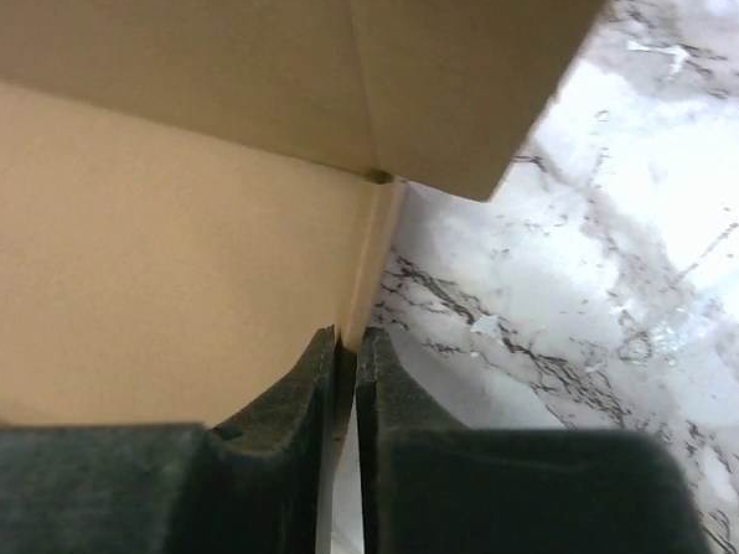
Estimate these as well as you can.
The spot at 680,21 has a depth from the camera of 12.9 cm.
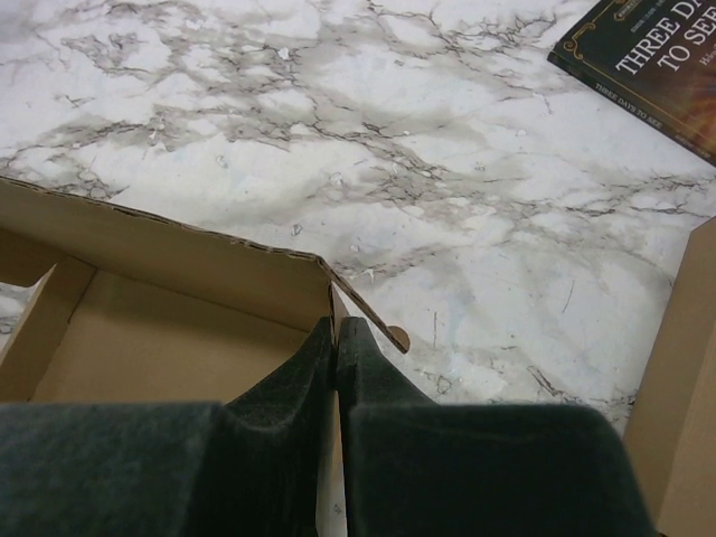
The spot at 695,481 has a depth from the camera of 18.7 cm.
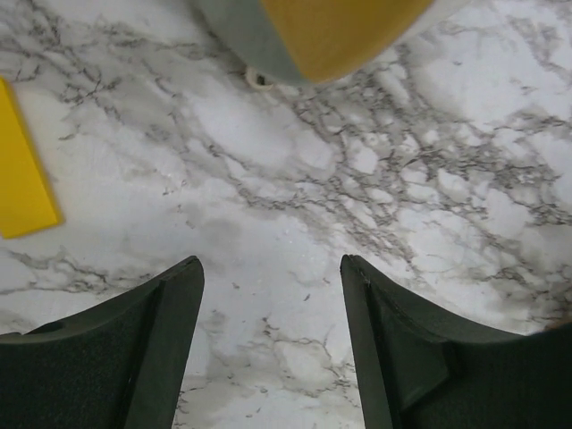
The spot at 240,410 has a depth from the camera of 25.2 cm.
